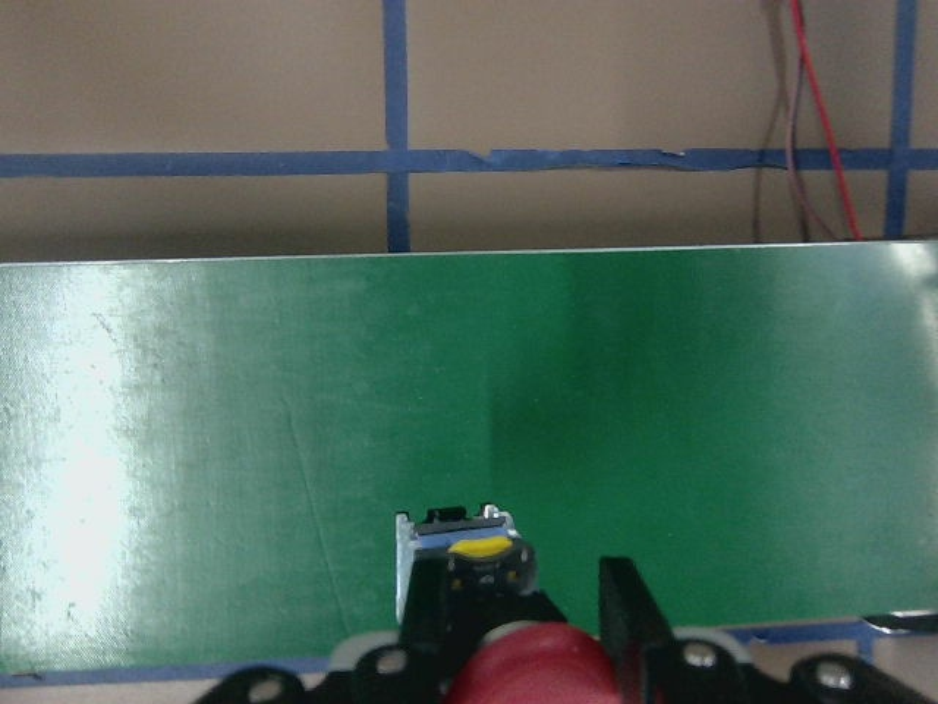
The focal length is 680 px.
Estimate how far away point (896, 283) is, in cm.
25.8
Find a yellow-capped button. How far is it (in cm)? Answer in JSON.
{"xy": [487, 546], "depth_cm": 16.7}
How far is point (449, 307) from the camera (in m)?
0.25
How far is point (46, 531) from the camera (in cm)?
24.7
